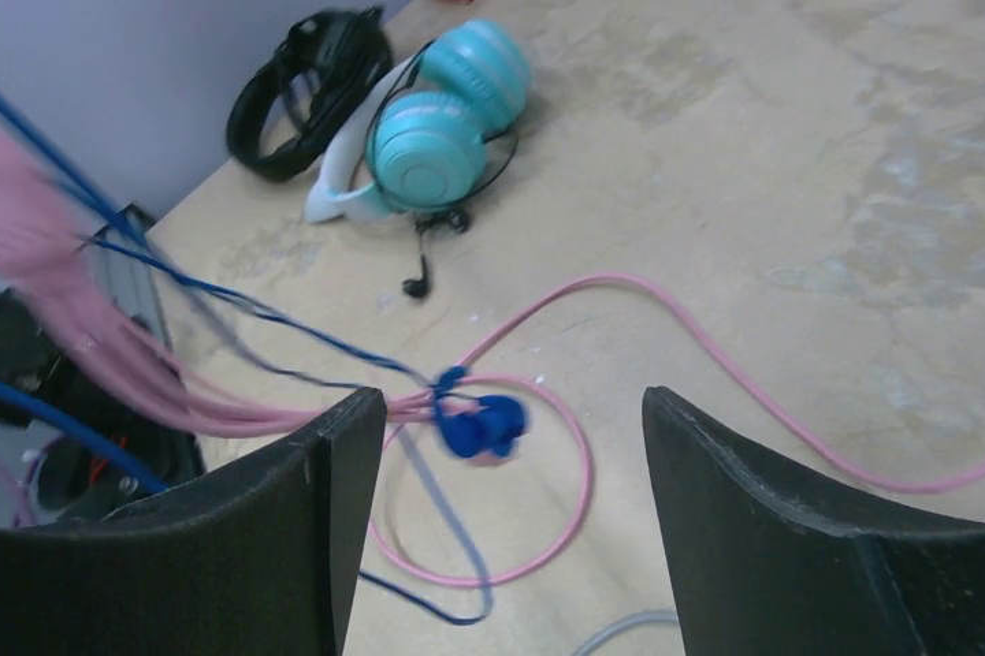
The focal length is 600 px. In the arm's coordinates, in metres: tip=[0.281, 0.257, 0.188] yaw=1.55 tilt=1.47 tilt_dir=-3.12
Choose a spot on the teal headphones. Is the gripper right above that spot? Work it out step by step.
Teal headphones: at (432, 130)
Where the gripper would land: (664, 549)
Offset right in the image: about -0.106 m
Offset up in the image: about 0.268 m
Image right, in the arm's axes = (cos(yaw), sin(yaw)) = (cos(1.55), sin(1.55)) = (0.021, 1.000)
Image up, in the arm's axes = (-sin(yaw), cos(yaw)) = (-1.000, 0.021)
Move = offset right * image right + offset up * image up = -0.106 * (0.021, 1.000) + 0.268 * (-1.000, 0.021) = (-0.270, -0.100) m
Goal = tip + move = (0.281, 0.257) + (-0.270, -0.100) = (0.011, 0.157) m
Distance to move = sqrt((-0.270)^2 + (-0.100)^2) = 0.288 m
Lined up (within 0.02 m)? 0.288 >= 0.02, so no
